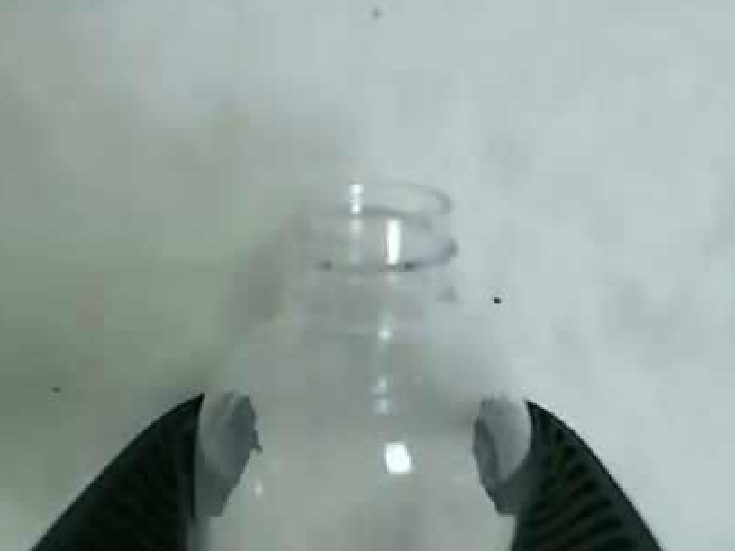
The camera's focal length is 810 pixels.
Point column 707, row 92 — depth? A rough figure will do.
0.12 meters
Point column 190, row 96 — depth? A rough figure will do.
0.12 meters
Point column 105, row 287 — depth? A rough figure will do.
0.13 meters
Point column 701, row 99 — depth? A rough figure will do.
0.12 meters
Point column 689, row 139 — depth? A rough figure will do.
0.12 meters
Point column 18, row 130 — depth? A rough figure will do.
0.12 meters
